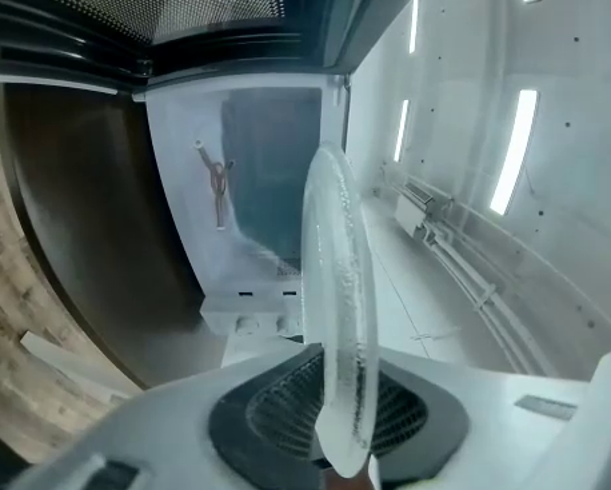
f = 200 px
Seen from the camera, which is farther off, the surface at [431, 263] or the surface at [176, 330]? The surface at [431, 263]
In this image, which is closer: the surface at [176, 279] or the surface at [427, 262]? The surface at [176, 279]
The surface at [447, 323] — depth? 2.0 metres
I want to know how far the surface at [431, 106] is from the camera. 3.1 metres
